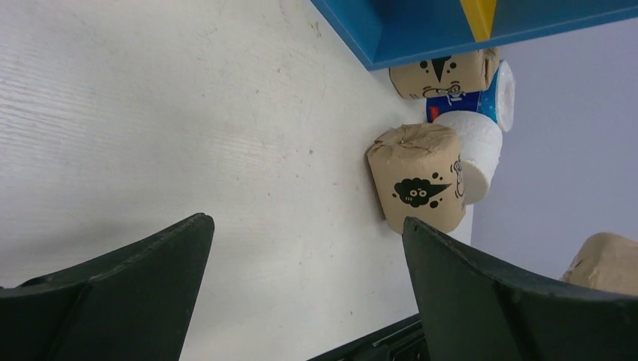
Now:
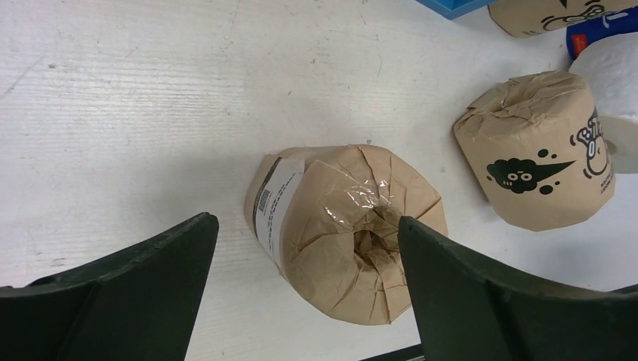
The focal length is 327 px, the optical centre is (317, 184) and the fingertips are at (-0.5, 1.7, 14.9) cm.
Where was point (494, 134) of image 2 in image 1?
[405, 158]
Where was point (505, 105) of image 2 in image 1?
[405, 141]
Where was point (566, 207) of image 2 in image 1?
[444, 218]
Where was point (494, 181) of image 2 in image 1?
[398, 197]
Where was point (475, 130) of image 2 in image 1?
[388, 155]
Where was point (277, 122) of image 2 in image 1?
[243, 115]
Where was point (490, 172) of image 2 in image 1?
[396, 190]
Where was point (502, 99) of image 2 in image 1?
[401, 137]
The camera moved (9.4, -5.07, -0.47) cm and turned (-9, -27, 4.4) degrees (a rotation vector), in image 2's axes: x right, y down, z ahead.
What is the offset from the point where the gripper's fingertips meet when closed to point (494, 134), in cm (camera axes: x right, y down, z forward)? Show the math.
Match in image 1: (405, 158)
Lens distortion: small
Corrected for the turn = (405, 158) rotated by (9, 27, -4.4) degrees = (614, 71)
Disparity in x = 614 − 494 = 120 px
Pixels from centre = 614 − 317 = 297 px
Depth = (focal length × move right − pixels from centre × move ahead) / disparity = (327 × 9.4 − 297 × (-0.47)) / 120 = (3073.8 − (-139.59)) / 120 = 3213.39 / 120 = 26.8 cm
Right of the camera ≈ 14.7 cm
Down from the camera ≈ -4.1 cm
Offset = (right, down, depth) − fingertips = (14.7, -4.1, 26.8) − (-0.5, 1.7, 14.9) = (15.2, -5.8, 11.9) cm
Between the fingers? no
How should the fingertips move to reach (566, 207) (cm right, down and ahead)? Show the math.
Match in image 1: (444, 218)
Lens distortion: small
Corrected for the turn = (444, 218) rotated by (9, 27, -4.4) degrees = (684, 147)
Disparity in x = 684 − 566 = 118 px
Pixels from centre = 684 − 317 = 367 px
Depth = (focal length × move right − pixels from centre × move ahead) / disparity = (327 × 9.4 − 367 × (-0.47)) / 118 = (3073.8 − (-172.49)) / 118 = 3246.29 / 118 = 27.5 cm
Right of the camera ≈ 21.3 cm
Down from the camera ≈ 1.9 cm
Offset = (right, down, depth) − fingertips = (21.3, 1.9, 27.5) − (-0.5, 1.7, 14.9) = (21.8, 0.2, 12.6) cm
Between the fingers? no
